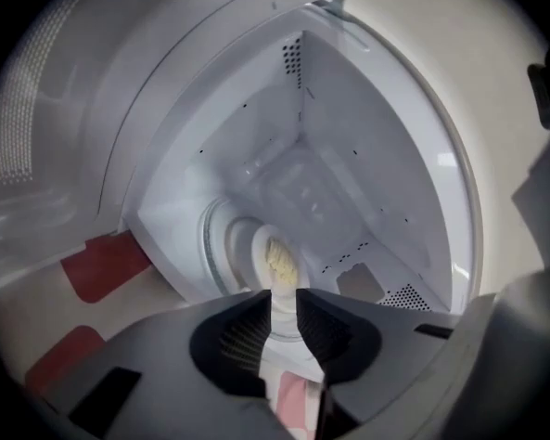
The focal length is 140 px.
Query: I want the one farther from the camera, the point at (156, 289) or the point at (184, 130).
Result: the point at (156, 289)
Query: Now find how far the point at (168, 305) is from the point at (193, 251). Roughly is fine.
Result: 0.06m
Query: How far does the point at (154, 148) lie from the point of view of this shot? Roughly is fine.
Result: 0.06m
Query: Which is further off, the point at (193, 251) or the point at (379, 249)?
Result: the point at (379, 249)
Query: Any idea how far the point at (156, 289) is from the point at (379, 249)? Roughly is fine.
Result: 0.36m
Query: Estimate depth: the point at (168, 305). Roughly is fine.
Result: 0.10m
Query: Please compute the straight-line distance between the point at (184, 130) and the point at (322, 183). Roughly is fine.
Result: 0.28m
